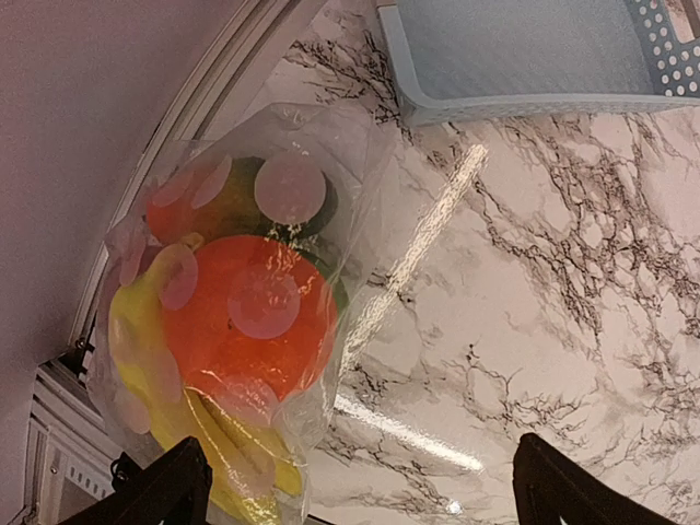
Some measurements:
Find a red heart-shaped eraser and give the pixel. no red heart-shaped eraser in this image
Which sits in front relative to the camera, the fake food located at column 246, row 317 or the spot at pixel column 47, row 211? the fake food located at column 246, row 317
